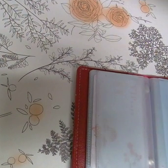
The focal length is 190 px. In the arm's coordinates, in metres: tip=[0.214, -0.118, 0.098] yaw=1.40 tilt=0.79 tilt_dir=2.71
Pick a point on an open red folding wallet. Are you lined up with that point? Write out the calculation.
Open red folding wallet: at (136, 132)
Spot straight below the gripper: (51, 137)
Error right in the picture ≈ 0.083 m
Error up in the picture ≈ 0.003 m
Picture right, in the arm's axes = (cos(yaw), sin(yaw)) = (cos(1.40), sin(1.40)) = (0.170, 0.985)
Picture up, in the arm's axes = (-sin(yaw), cos(yaw)) = (-0.985, 0.170)
Move = error right · picture right + error up · picture up = 0.083 · (0.170, 0.985) + 0.003 · (-0.985, 0.170) = (0.011, 0.082) m
Target = tip + move = (0.214, -0.118) + (0.011, 0.082) = (0.225, -0.036) m
Length of the move = √(0.011² + 0.082²) = 0.083 m
Lined up (within 0.02 m)? 0.083 ≥ 0.02, so no
